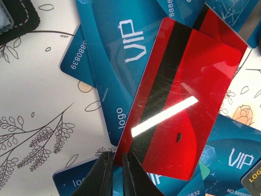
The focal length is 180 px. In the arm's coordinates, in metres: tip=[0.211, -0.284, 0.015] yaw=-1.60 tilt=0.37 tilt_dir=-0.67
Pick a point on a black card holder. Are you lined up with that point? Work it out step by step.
Black card holder: pixel (19, 18)
Going straight down, the gripper lands at: (116, 156)
Error right in the picture ≈ -0.045 m
Error up in the picture ≈ 0.073 m
Picture right, in the arm's axes = (cos(yaw), sin(yaw)) = (cos(-1.60), sin(-1.60)) = (-0.029, -1.000)
Picture up, in the arm's axes = (-sin(yaw), cos(yaw)) = (1.000, -0.029)
Move = error right * picture right + error up * picture up = -0.045 * (-0.029, -1.000) + 0.073 * (1.000, -0.029) = (0.074, 0.043) m
New position = tip + move = (0.211, -0.284) + (0.074, 0.043) = (0.285, -0.241) m
Distance to move = sqrt(0.074^2 + 0.043^2) = 0.086 m
Lined up (within 0.02 m)? 0.086 >= 0.02, so no
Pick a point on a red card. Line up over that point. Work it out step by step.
Red card: pixel (186, 102)
Going straight down, the gripper lands at: (116, 156)
Error right in the picture ≈ 0.042 m
Error up in the picture ≈ 0.029 m
Picture right, in the arm's axes = (cos(yaw), sin(yaw)) = (cos(-1.60), sin(-1.60)) = (-0.029, -1.000)
Picture up, in the arm's axes = (-sin(yaw), cos(yaw)) = (1.000, -0.029)
Move = error right * picture right + error up * picture up = 0.042 * (-0.029, -1.000) + 0.029 * (1.000, -0.029) = (0.028, -0.043) m
New position = tip + move = (0.211, -0.284) + (0.028, -0.043) = (0.239, -0.327) m
Distance to move = sqrt(0.028^2 + (-0.043)^2) = 0.051 m
Lined up already (within 0.02 m)? 0.051 >= 0.02, so no
